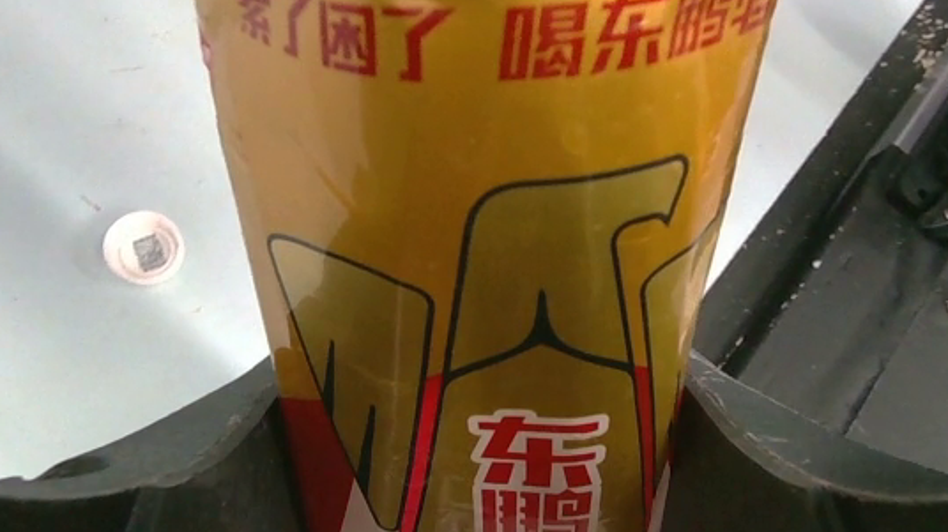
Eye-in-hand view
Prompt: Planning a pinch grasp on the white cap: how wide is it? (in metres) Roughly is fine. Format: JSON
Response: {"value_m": 0.03}

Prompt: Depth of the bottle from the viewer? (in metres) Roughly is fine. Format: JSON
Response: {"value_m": 0.06}

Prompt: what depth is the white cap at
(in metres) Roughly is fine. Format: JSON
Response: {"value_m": 0.30}

